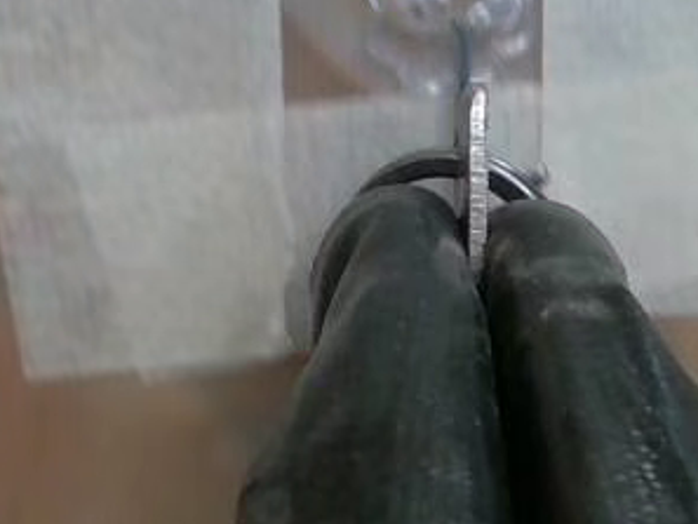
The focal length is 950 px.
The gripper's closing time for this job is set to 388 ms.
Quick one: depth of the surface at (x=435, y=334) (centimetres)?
around 6.5 centimetres
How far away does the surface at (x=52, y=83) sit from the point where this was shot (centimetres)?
around 10.5 centimetres
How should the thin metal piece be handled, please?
Please grip it firmly by its flat sides and move it slowly so it doesn't slip.
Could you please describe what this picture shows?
Two dark, rubbery gripper fingers hold a thin, ridged metal piece beside a metal ring, with clear plastic and pale sheets on a brown surface behind them.
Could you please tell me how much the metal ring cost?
Sorry, the photo can't show its price.
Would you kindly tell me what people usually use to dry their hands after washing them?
Usually a towel.
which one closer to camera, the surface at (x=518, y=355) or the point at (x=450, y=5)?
the surface at (x=518, y=355)
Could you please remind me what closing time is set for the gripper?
It is 388 ms.
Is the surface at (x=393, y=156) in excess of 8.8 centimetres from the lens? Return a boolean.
true
